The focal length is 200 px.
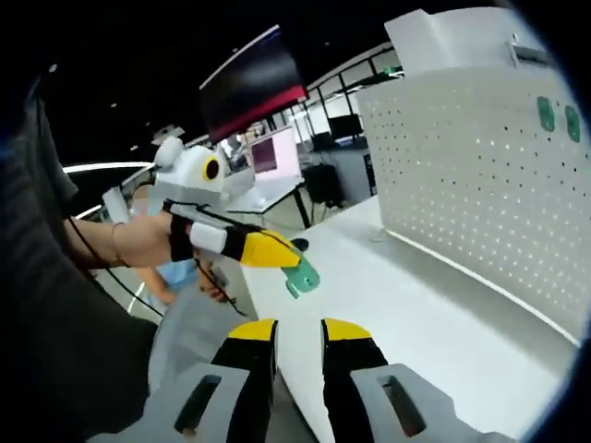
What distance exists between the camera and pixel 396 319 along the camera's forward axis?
0.277m

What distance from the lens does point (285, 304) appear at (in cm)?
39.8

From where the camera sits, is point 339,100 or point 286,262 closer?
point 286,262

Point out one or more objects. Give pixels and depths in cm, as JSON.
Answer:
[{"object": "green hook assembly", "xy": [302, 277], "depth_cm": 17.2}]

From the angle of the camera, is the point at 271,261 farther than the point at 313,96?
No

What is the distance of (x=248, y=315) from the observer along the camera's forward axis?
1.367 ft

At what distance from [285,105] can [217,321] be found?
2.213 feet

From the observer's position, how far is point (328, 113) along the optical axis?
4.706 metres

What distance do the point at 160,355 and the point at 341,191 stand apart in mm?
2937

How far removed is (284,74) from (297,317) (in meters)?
0.723

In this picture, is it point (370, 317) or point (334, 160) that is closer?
point (370, 317)

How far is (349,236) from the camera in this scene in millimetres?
553

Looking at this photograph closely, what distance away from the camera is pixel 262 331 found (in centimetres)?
8.6

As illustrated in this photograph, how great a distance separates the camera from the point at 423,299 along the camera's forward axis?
0.944ft

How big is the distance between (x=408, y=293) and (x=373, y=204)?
0.428 m

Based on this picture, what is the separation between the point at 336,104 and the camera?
168.53 inches

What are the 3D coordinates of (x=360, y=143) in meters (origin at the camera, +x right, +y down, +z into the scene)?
(0.874, -1.211, 2.501)

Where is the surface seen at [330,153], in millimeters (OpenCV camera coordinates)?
(452, -1091, 2680)
